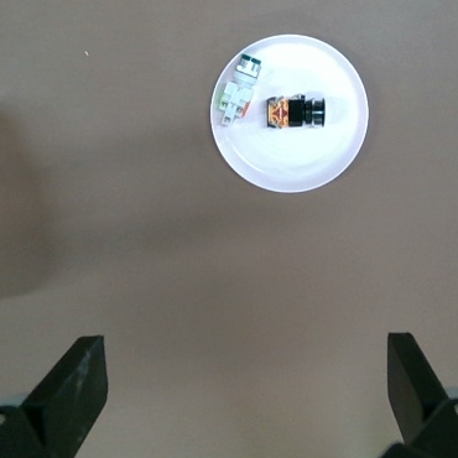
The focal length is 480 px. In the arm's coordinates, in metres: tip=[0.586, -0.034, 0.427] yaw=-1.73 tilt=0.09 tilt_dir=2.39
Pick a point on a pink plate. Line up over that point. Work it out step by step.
Pink plate: at (291, 159)
Spot straight below the gripper: (282, 151)
Error right in the picture ≈ 0.011 m
Error up in the picture ≈ -0.009 m
Picture right, in the arm's axes = (cos(yaw), sin(yaw)) = (cos(-1.73), sin(-1.73)) = (-0.159, -0.987)
Picture up, in the arm's axes = (-sin(yaw), cos(yaw)) = (0.987, -0.159)
Move = error right × picture right + error up × picture up = 0.011 × (-0.159, -0.987) + (-0.009) × (0.987, -0.159) = (-0.011, -0.009) m
Goal = tip + move = (0.586, -0.034) + (-0.011, -0.009) = (0.575, -0.043) m
Length of the move = √((-0.011)² + (-0.009)²) = 0.014 m
Lined up before the move (within 0.02 m)? 0.014 < 0.02, so yes
